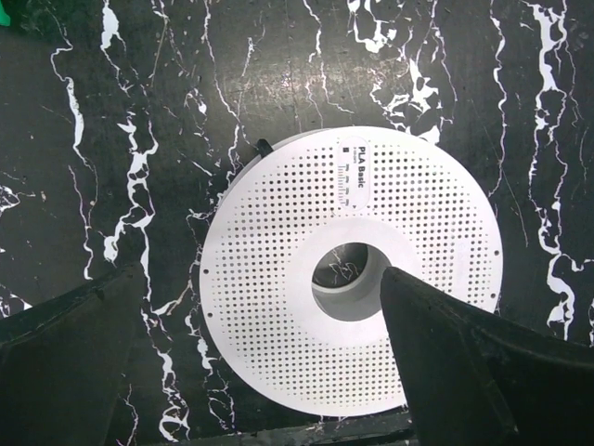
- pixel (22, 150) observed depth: 28.4 cm
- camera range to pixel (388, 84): 30.6 cm
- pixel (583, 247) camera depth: 35.3 cm
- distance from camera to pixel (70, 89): 28.0 cm
